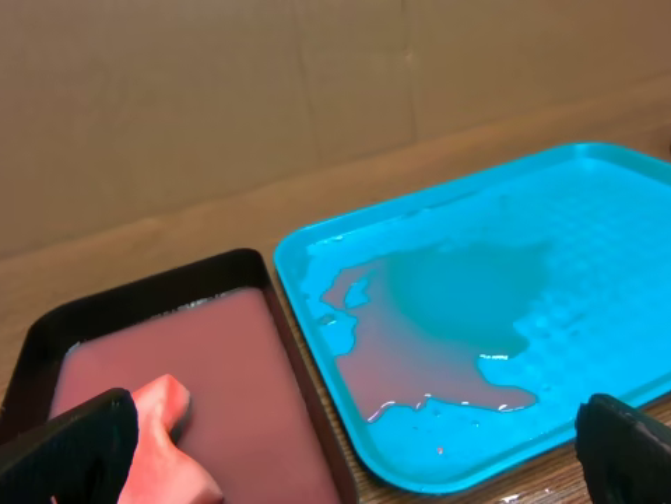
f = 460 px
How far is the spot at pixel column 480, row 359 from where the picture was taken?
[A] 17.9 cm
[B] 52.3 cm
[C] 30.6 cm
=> C
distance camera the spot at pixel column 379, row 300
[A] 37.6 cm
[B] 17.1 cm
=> A
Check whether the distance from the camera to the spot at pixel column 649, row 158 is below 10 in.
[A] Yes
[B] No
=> B
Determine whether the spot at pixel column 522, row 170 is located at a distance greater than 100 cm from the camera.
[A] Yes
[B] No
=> B
